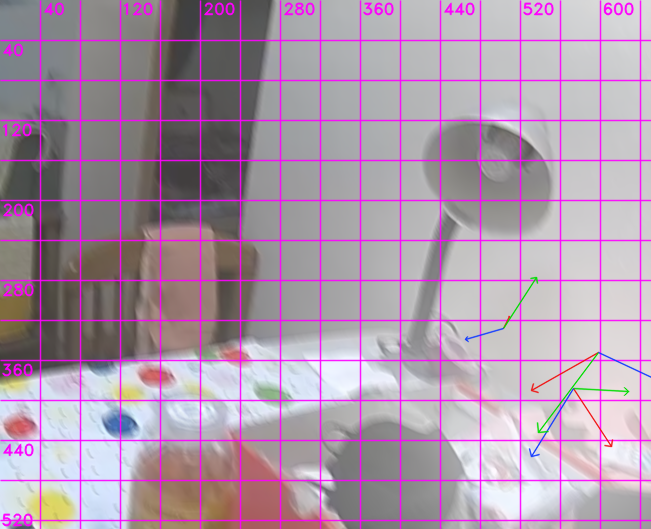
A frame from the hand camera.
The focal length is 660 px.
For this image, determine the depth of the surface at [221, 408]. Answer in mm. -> Maybe 361 millimetres.
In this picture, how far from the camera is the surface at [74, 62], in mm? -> Around 1962 millimetres.
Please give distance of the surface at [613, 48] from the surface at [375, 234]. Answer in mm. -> Looks like 520 millimetres.
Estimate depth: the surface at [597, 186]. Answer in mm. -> The camera is 843 millimetres from the surface at [597, 186].
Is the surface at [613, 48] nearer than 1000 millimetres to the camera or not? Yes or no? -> yes
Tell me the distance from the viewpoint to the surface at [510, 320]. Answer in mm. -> Roughly 956 millimetres.
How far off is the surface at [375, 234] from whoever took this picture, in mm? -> Depth: 1140 millimetres.
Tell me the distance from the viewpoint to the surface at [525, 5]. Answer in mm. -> It's 890 millimetres away.
